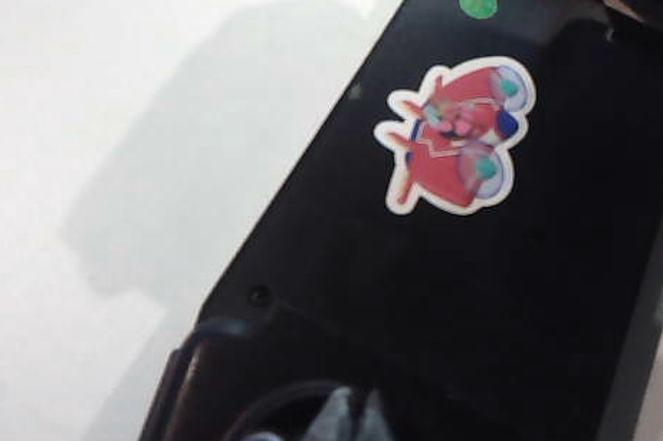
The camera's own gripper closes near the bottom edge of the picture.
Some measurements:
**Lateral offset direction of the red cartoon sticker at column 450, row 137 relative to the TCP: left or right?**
Right.

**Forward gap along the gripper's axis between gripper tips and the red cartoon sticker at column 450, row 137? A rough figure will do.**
7 cm.

